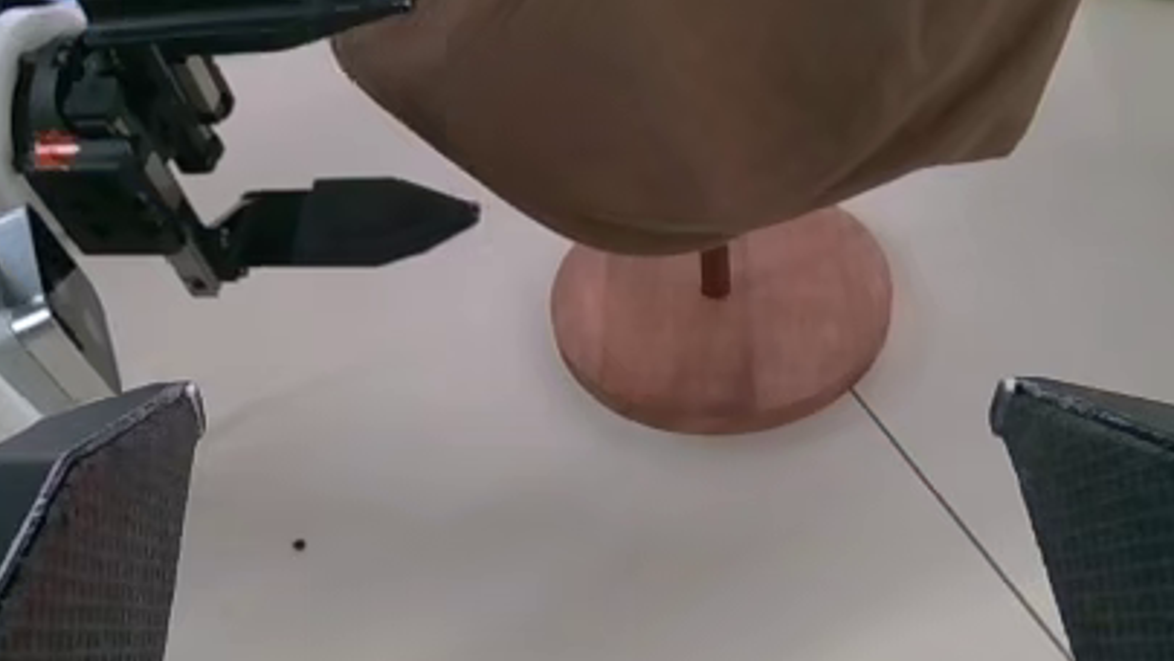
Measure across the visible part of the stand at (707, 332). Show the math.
True size ≈ 13.6 cm
Edges: (559, 355), (892, 305)
Size in the image = √((892 − 559)² + (355 − 305)²) = 337 px
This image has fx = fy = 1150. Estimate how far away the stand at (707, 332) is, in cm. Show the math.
Distance = focal length × true size / size in the image = 1150 × 13.6 / 337 = 46.4 cm
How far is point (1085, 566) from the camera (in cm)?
9.1
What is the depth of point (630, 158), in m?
0.303
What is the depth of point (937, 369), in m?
0.445
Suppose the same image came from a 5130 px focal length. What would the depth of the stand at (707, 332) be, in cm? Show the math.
Distance = focal length × true size / size in the image = 5130 × 13.6 / 337 = 207.0 cm
